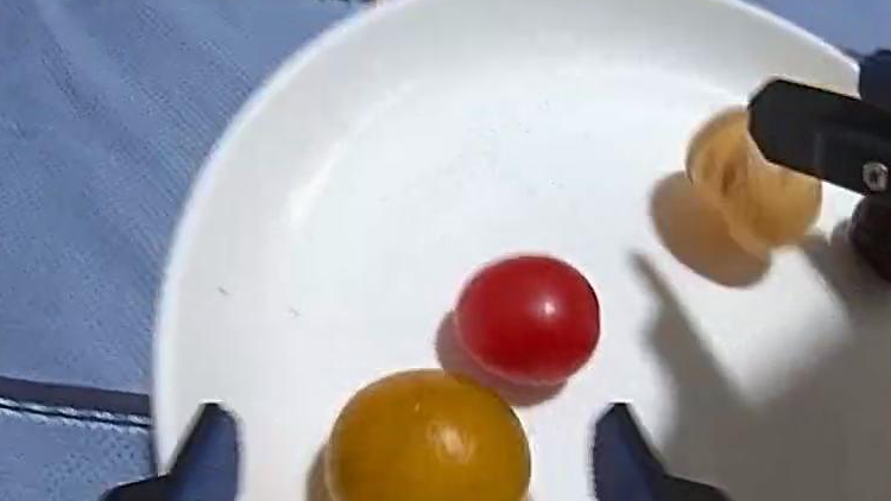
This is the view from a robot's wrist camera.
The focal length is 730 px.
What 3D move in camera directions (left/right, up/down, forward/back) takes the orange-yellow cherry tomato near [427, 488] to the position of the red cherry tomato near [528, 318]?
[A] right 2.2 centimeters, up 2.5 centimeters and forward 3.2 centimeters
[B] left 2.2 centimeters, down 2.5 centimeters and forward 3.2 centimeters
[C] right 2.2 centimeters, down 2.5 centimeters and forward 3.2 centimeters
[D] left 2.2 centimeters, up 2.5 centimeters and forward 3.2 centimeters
A
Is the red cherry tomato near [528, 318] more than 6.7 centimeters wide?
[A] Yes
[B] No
B
